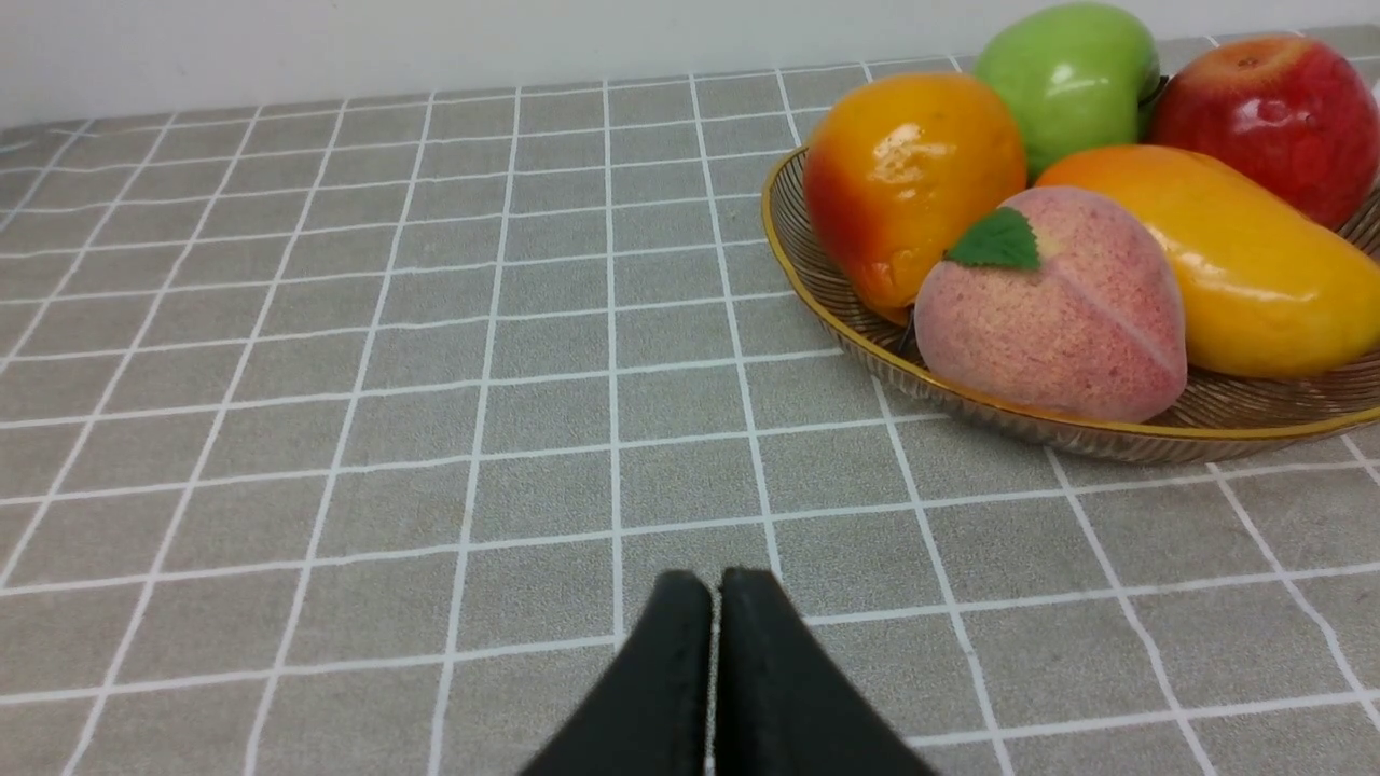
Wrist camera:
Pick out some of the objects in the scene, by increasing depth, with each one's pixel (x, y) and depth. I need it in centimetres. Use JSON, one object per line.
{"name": "yellow mango", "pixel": [1268, 290], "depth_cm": 30.6}
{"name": "brown woven basket", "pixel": [1217, 417], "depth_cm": 31.7}
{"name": "orange-yellow fruit", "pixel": [900, 166], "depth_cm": 33.7}
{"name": "red apple", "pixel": [1289, 113], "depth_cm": 34.8}
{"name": "green apple", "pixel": [1077, 75], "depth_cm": 36.9}

